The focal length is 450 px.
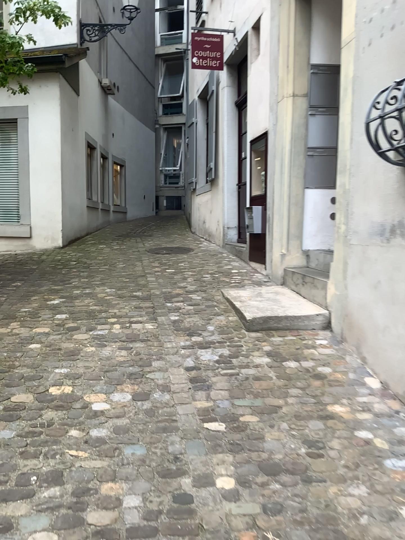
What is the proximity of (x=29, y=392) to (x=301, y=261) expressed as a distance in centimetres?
299

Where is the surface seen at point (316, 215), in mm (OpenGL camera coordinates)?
(1182, 504, -4633)

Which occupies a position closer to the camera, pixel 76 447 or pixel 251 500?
pixel 251 500

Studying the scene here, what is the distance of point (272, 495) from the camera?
71.0 inches

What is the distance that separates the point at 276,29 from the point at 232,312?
282 cm

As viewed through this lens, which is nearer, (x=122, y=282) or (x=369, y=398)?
(x=369, y=398)

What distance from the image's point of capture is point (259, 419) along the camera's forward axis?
2314mm

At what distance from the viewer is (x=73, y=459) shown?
77.2 inches

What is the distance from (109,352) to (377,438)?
1.69 metres

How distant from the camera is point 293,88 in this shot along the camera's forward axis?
4.45 meters

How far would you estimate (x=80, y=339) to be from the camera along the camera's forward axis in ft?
10.4

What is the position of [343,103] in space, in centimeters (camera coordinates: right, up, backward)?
(99, 112, -312)

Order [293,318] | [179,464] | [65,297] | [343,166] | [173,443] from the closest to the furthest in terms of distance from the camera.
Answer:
[179,464]
[173,443]
[343,166]
[293,318]
[65,297]

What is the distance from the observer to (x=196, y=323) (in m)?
3.57

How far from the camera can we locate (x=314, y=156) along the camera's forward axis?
4.61 meters

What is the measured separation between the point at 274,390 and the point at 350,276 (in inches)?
40.7

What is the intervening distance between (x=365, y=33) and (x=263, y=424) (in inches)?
98.1

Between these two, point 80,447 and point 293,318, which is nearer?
point 80,447

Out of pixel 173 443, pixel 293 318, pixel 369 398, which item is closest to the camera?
pixel 173 443

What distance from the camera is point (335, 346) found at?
10.4ft

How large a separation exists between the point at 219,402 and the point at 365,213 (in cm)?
153

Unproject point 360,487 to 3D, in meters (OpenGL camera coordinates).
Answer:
(0.66, -0.93, -1.87)

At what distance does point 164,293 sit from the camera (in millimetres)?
4348
